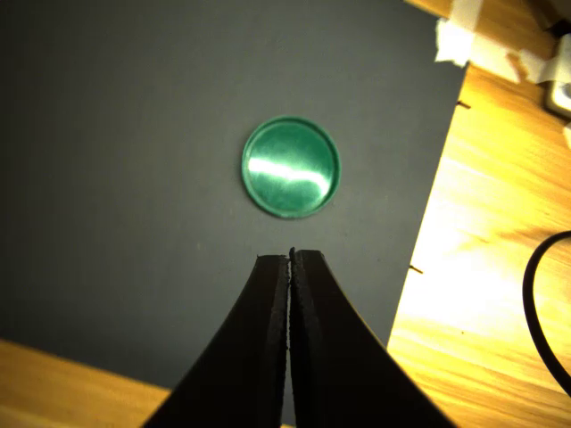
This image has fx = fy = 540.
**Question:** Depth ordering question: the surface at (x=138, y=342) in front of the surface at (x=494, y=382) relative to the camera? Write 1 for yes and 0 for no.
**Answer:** 1

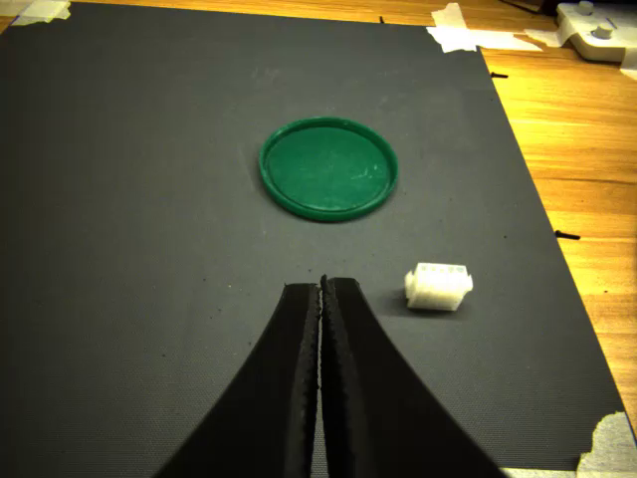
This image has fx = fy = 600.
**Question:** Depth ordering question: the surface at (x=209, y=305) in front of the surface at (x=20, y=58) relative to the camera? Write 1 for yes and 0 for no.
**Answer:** 1

